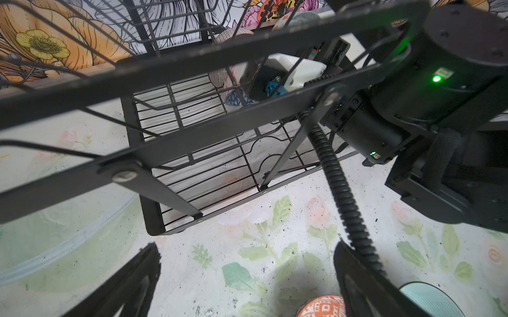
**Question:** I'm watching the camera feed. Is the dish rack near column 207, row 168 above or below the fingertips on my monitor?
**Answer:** above

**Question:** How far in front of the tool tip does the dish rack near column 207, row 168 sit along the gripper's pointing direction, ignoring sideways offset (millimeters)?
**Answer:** around 210 millimetres

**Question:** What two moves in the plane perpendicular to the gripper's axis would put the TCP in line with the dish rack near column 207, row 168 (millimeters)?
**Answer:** 68 millimetres to the left, 78 millimetres down

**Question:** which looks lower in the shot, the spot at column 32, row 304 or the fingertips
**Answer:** the spot at column 32, row 304

